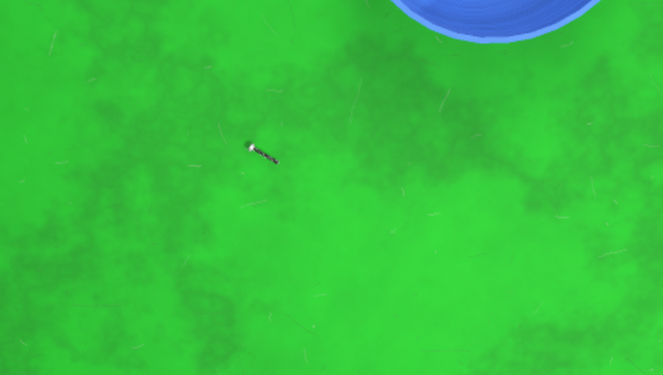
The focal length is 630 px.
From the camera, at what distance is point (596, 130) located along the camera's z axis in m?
0.441

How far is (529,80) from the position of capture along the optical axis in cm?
42.8

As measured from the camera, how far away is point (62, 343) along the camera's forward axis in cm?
45.8

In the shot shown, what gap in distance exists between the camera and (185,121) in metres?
0.420

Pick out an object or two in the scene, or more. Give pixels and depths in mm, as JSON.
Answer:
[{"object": "bolt", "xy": [263, 154], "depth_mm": 425}]

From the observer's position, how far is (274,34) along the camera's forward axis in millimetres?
408

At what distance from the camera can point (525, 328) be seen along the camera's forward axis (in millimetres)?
479

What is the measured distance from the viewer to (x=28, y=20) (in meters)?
0.395

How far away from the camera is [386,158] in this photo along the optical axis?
1.431 ft
